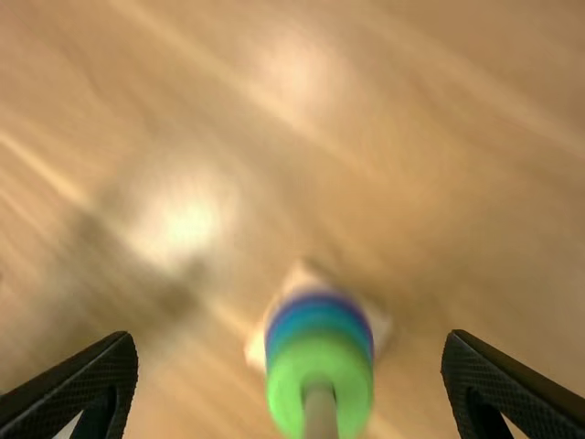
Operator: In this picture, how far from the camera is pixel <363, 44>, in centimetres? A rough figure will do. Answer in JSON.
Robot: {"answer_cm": 29}
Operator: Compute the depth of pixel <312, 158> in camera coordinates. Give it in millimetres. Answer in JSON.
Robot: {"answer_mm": 294}
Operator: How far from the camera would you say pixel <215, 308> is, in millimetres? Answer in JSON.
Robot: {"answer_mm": 294}
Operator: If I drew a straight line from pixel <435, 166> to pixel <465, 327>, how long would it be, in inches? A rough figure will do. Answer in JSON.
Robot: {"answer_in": 5}
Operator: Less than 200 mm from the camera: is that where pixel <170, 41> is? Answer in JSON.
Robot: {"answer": false}
